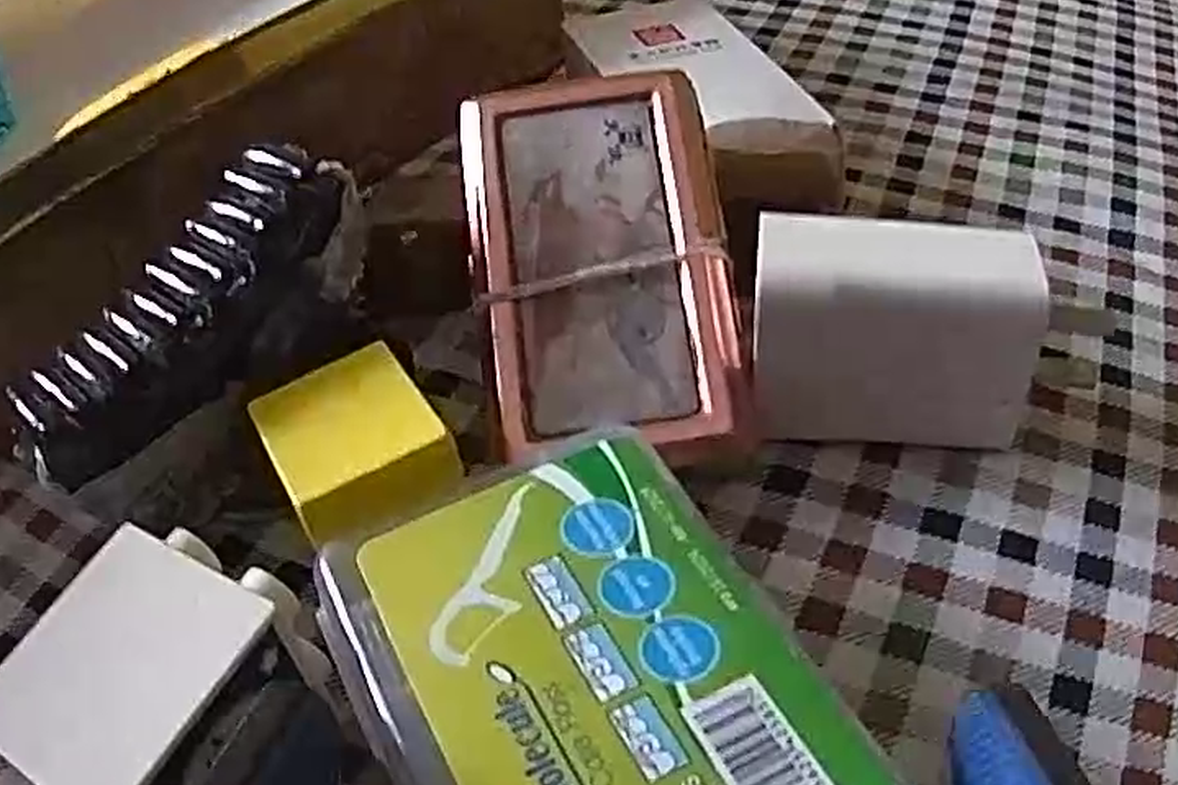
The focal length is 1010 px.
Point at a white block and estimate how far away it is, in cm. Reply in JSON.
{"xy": [888, 331], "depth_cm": 15.2}
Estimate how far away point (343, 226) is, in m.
0.160
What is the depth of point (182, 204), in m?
0.196
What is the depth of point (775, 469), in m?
0.170
